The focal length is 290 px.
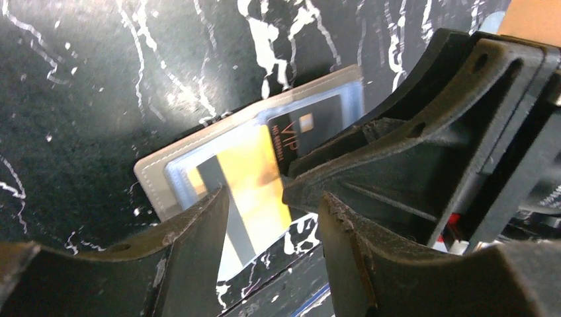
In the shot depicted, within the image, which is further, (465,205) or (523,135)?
(465,205)

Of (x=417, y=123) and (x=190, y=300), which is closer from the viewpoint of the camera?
(x=190, y=300)

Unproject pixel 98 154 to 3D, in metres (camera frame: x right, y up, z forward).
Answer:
(-0.080, 0.003, 0.128)

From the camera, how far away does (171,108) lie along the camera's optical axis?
0.468 feet

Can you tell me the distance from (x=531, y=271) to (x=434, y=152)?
110 mm

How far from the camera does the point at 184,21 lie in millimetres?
133

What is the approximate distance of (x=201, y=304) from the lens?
98mm

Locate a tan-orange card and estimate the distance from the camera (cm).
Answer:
(255, 179), 17.7 cm

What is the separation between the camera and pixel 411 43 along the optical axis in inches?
10.09

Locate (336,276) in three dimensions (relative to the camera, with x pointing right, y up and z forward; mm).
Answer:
(22, -41, 101)

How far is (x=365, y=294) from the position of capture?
0.070 metres

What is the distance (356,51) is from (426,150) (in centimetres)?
11.4

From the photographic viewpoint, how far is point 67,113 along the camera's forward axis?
11.6 centimetres

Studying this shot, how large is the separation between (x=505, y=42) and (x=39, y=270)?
0.473 ft

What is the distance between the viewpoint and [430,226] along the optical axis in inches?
5.49

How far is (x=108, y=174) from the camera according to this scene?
5.28 inches

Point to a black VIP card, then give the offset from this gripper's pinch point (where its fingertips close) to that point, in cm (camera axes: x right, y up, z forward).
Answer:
(317,122), offset (3.1, 4.4, 4.4)

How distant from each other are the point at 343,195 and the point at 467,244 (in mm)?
63

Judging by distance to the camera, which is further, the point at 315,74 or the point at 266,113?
the point at 315,74
